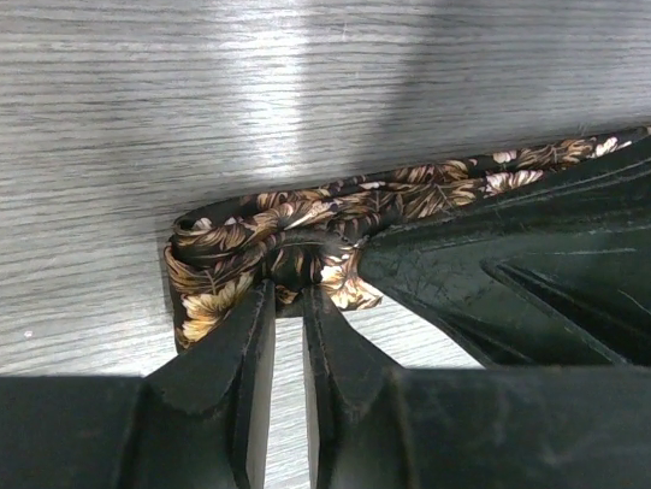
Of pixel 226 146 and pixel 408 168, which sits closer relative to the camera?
pixel 226 146

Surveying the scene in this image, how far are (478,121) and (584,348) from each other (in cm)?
7.4

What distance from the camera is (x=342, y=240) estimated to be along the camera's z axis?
0.143m

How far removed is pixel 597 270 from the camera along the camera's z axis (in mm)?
111

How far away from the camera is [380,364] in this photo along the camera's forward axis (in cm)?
8.8

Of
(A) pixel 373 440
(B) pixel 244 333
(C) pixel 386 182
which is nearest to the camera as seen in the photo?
(A) pixel 373 440

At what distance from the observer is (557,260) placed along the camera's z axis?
114 mm

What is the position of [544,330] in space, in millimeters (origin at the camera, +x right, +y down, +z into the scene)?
(50, 20, 123)

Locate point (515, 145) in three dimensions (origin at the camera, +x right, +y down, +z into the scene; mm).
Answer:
(62, -33, 173)

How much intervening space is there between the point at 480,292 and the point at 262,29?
0.080m

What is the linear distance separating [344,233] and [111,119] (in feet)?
0.218

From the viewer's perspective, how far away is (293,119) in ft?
0.432

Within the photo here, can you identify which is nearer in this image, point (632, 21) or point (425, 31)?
point (425, 31)

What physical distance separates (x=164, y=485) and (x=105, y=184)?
9.2 cm

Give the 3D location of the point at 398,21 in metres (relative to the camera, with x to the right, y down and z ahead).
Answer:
(0.018, -0.056, 0.129)

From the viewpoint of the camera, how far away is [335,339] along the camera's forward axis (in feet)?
0.326

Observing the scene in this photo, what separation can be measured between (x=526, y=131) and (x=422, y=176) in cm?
4.2

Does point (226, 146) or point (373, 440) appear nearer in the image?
point (373, 440)

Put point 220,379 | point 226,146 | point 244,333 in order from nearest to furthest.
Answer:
point 220,379 < point 244,333 < point 226,146

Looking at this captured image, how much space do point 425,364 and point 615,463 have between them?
0.650 ft

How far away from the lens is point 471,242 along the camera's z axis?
0.397 feet

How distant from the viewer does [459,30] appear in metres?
0.138

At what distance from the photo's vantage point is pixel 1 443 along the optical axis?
0.030 m
